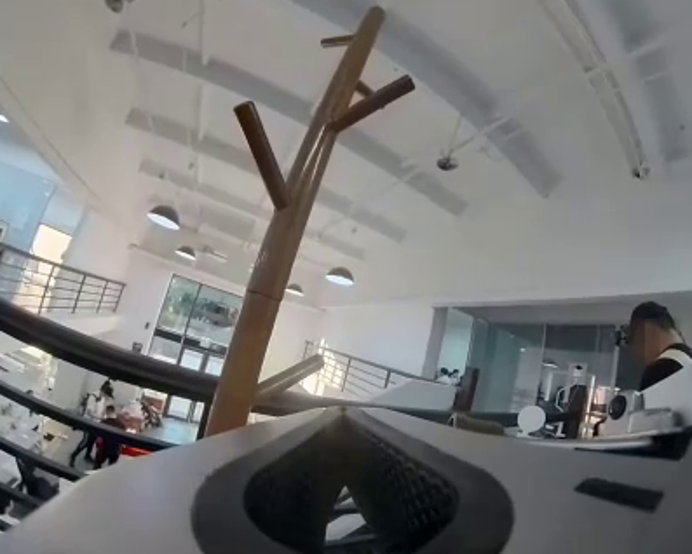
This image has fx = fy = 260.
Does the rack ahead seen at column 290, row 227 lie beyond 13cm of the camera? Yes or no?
yes
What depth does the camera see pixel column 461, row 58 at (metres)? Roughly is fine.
1.80m
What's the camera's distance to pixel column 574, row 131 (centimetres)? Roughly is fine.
197cm
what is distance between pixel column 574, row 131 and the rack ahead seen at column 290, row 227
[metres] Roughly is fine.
3.28m
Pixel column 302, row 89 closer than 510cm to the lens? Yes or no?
yes
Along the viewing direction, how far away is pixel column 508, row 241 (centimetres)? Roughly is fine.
351cm
